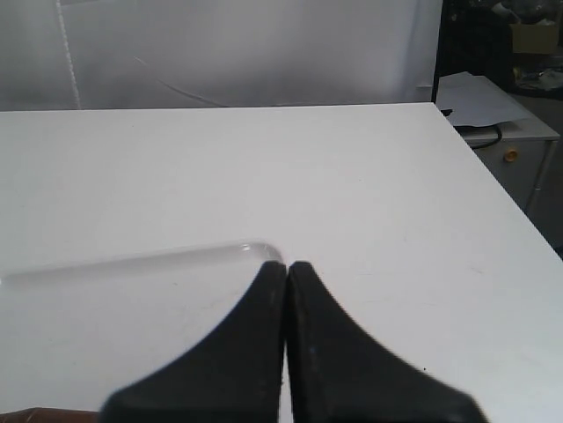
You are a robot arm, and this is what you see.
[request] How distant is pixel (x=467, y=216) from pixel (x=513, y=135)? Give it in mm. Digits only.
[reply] 717
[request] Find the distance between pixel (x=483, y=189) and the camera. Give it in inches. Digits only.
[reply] 19.9
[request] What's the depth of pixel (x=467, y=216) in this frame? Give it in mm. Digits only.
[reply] 461
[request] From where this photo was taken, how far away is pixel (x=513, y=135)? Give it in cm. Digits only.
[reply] 105.6
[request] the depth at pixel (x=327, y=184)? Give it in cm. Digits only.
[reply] 51.7
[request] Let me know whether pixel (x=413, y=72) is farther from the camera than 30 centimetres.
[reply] yes
